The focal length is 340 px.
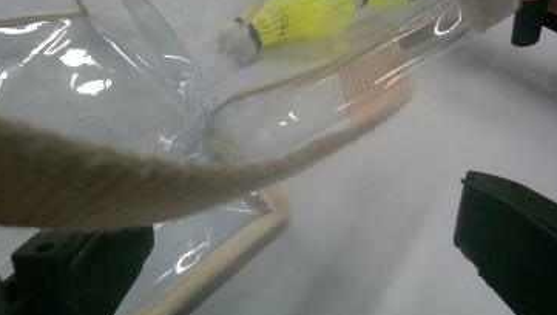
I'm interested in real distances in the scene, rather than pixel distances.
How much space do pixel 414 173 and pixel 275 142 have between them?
97 mm

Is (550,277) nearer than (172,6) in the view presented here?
Yes

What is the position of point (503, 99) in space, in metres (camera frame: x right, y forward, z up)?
(0.217, 0.328, 0.056)

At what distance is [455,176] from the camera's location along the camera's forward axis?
23.6cm

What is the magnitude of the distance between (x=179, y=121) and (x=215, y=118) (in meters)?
0.023

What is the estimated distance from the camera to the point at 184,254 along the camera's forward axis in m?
0.153

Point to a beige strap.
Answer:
(97,189)

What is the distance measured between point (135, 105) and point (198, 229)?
0.325 feet

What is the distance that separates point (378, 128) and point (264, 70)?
101 millimetres

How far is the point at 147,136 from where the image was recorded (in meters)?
0.196

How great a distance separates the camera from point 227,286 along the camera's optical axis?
0.491ft

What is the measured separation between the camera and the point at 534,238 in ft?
0.224

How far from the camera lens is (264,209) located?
0.178m

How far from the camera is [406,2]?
0.301 meters

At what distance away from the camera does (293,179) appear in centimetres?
20.1

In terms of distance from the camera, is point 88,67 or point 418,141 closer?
point 88,67

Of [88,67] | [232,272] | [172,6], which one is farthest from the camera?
[172,6]

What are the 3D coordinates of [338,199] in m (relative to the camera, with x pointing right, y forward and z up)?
(0.035, 0.198, -0.025)
